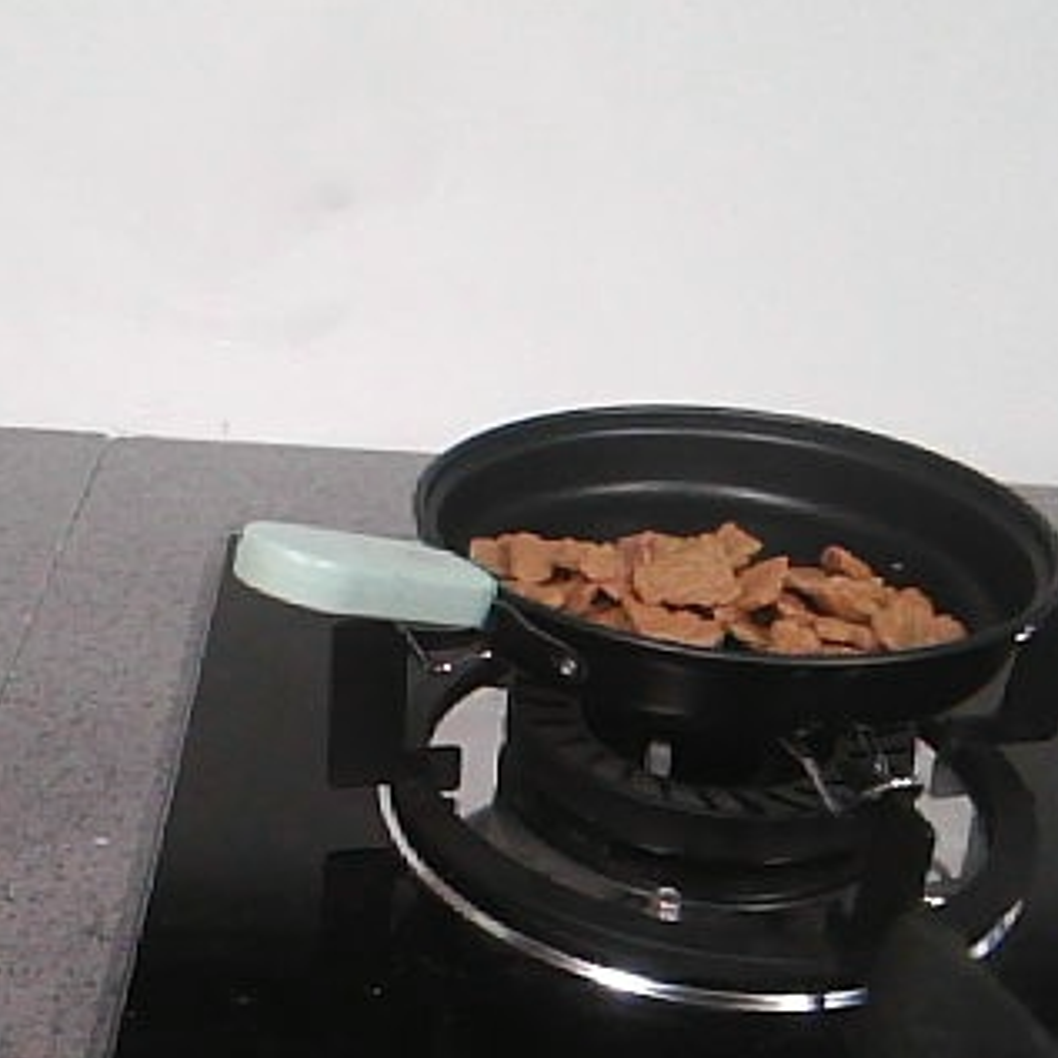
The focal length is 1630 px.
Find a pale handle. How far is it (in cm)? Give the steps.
Pixel: (332, 572)
Edge pixels: (235, 557), (495, 595)
Apparent size = √((495 - 235)² + (595 - 557)²) = 263 px
Physical size ≈ 5.8 cm
Distance = focal length · physical size / apparent size = 1630 · 5.8 / 263 = 35.9 cm
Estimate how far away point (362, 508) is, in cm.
64.4
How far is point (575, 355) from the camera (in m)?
0.674
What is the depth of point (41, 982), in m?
0.394
